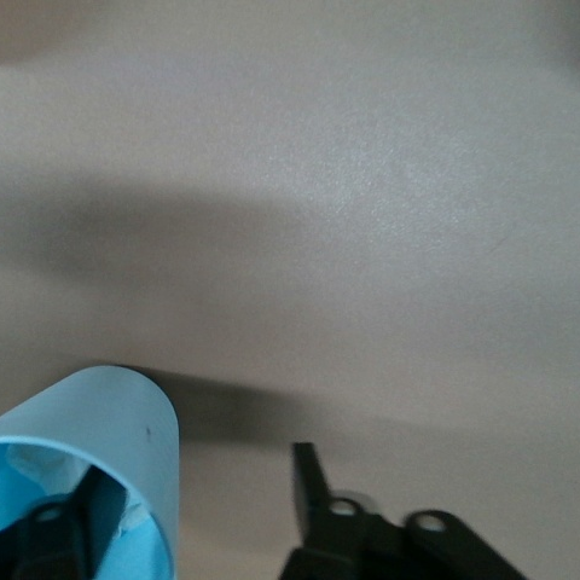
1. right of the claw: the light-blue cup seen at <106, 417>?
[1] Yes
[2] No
2
